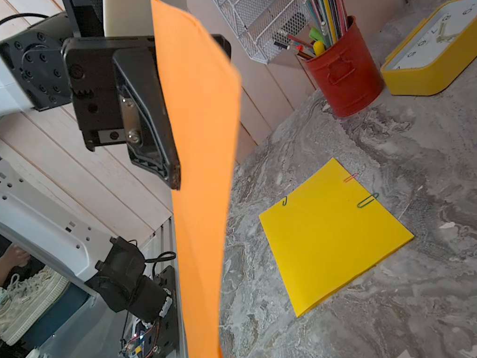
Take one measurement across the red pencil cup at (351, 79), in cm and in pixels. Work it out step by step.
True size ≈ 11.1 cm
Edges: (331, 46), (368, 105)
Size in the image = √((368 - 331)² + (105 - 46)²) = 70 px
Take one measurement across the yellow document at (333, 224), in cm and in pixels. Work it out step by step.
True size ≈ 15.0 cm
Edges: (277, 264), (373, 197)
Size in the image = √((373 - 277)² + (264 - 197)²) = 117 px
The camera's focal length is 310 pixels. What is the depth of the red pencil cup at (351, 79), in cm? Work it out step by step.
Distance = focal length × true size / size in the image = 310 × 11.1 / 70 = 49.2 cm
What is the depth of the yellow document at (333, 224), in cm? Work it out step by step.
Distance = focal length × true size / size in the image = 310 × 15.0 / 117 = 39.7 cm
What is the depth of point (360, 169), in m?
0.449
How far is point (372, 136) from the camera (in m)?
0.474
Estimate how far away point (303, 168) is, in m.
0.551
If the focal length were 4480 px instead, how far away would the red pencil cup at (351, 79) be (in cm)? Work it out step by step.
Distance = focal length × true size / size in the image = 4480 × 11.1 / 70 = 710.4 cm
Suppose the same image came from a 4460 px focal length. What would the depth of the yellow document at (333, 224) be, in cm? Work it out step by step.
Distance = focal length × true size / size in the image = 4460 × 15.0 / 117 = 571.8 cm
